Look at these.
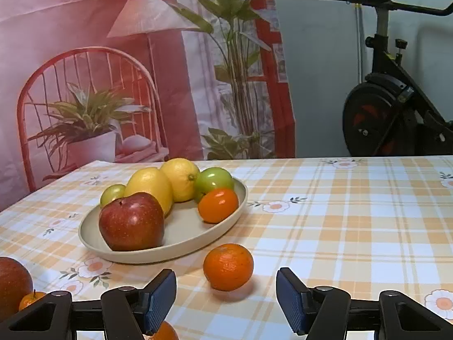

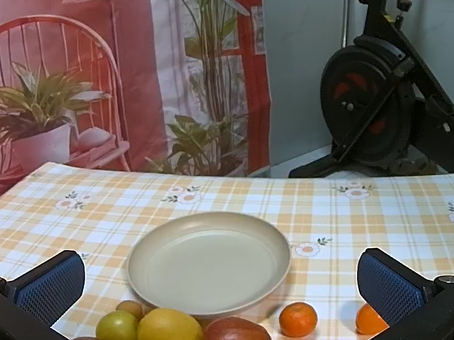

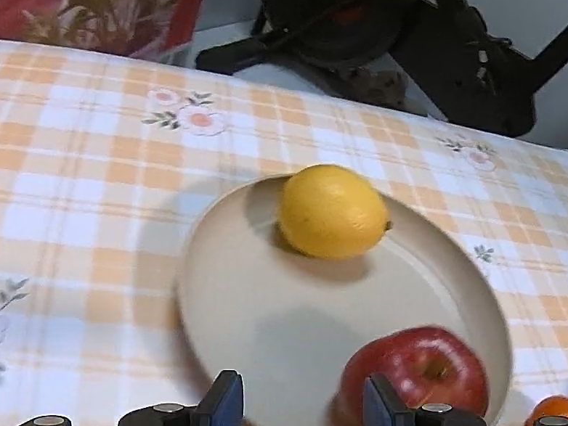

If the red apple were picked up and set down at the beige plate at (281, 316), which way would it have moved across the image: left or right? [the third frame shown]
left

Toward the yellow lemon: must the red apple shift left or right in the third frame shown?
left

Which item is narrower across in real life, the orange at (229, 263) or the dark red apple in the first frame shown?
the orange

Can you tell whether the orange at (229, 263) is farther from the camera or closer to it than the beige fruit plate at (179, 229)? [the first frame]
closer

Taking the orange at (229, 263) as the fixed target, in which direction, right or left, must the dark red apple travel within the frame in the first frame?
right

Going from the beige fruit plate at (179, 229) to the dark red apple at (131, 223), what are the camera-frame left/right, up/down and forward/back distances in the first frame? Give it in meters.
left 0.030 m / up 0.011 m / back 0.076 m

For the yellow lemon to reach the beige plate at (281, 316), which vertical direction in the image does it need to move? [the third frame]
down

